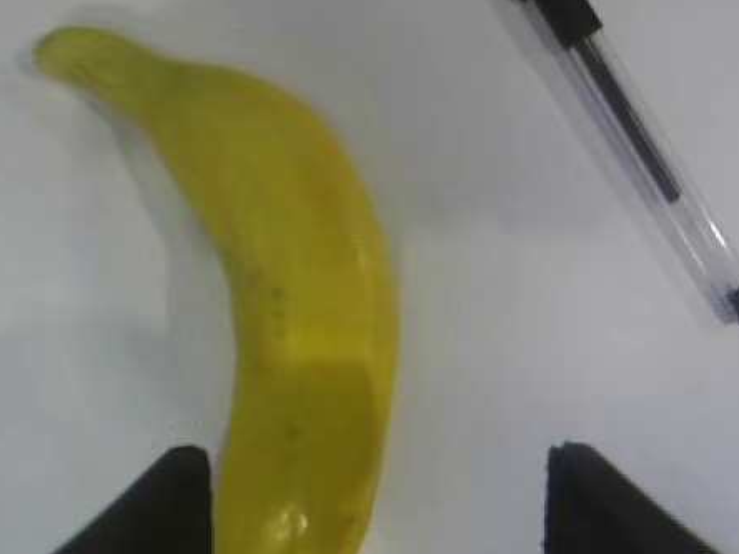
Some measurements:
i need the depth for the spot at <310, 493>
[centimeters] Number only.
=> 16.0
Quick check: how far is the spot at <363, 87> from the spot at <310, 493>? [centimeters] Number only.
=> 9.8
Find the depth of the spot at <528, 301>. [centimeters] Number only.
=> 20.4
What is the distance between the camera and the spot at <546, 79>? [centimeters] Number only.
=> 20.4
